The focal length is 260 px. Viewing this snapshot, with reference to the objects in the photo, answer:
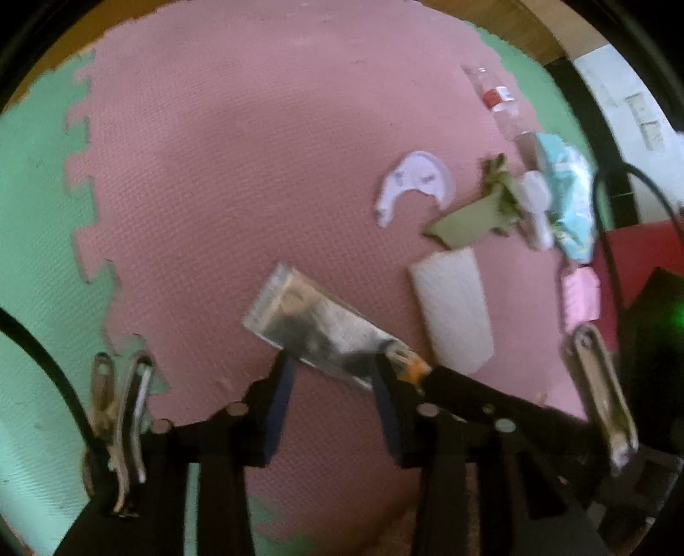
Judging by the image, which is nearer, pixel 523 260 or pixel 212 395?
pixel 212 395

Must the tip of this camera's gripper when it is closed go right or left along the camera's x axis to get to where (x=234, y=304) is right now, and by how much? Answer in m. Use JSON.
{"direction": "left", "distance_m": 0.048}

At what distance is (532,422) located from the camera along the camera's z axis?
3.16 inches

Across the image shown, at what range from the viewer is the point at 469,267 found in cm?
15.7

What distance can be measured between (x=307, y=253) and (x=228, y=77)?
13.5cm

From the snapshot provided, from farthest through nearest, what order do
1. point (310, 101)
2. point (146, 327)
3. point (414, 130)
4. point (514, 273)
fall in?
point (514, 273)
point (414, 130)
point (310, 101)
point (146, 327)

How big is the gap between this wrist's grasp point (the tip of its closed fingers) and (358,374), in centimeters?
2.1

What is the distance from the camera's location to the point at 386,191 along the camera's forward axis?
0.153m

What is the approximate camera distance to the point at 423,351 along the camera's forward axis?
0.160 m

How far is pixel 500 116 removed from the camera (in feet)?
0.670

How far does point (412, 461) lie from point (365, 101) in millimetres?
207

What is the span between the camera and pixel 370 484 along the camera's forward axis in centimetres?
14.9

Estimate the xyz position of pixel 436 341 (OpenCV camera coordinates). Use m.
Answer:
(0.069, 0.032, 0.161)

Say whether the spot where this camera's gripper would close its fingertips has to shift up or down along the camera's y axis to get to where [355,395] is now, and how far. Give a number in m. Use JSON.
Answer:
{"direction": "down", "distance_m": 0.026}

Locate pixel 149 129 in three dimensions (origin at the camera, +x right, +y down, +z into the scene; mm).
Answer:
(-109, -97, 106)

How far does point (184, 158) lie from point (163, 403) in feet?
0.441

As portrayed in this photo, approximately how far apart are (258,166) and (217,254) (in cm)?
5.3

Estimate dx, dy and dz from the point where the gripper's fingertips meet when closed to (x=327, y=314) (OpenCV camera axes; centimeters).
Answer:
(-0.2, -2.3, 0.6)

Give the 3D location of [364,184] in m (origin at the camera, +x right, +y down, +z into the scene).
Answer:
(0.020, -0.065, 0.148)

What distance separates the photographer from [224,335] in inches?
4.86

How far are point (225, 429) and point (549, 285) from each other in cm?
32.4

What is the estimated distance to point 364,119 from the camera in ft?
0.491

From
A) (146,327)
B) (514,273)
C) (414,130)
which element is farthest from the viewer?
(514,273)

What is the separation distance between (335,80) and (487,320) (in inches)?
8.05

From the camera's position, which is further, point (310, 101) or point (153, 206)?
point (310, 101)

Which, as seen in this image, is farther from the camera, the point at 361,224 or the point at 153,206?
the point at 361,224

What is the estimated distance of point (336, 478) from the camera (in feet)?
0.465
